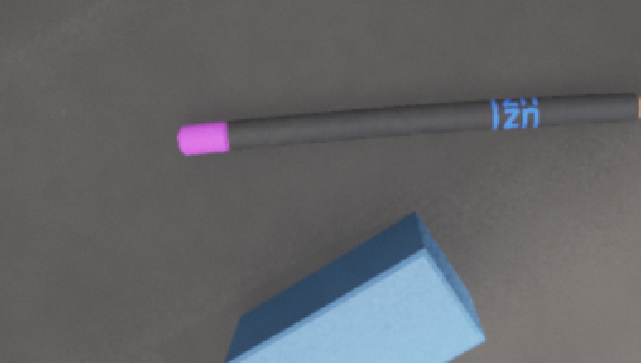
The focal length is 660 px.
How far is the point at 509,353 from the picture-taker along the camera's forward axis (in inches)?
7.76

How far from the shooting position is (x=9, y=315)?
0.668ft

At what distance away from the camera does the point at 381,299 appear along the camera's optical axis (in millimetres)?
161

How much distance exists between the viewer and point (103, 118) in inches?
7.19

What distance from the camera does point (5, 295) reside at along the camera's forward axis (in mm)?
201

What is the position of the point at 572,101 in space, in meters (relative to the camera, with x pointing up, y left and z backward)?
(0.022, -0.067, -0.167)

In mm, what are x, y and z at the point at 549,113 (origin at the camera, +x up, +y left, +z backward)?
(18, -60, -167)

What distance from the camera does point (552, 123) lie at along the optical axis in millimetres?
169

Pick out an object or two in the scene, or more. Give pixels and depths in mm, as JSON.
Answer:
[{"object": "pen", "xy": [414, 121], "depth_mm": 170}, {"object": "block", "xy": [353, 330], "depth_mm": 164}]

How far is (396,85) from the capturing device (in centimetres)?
17.6

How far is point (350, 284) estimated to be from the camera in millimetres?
166

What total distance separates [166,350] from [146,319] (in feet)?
0.041
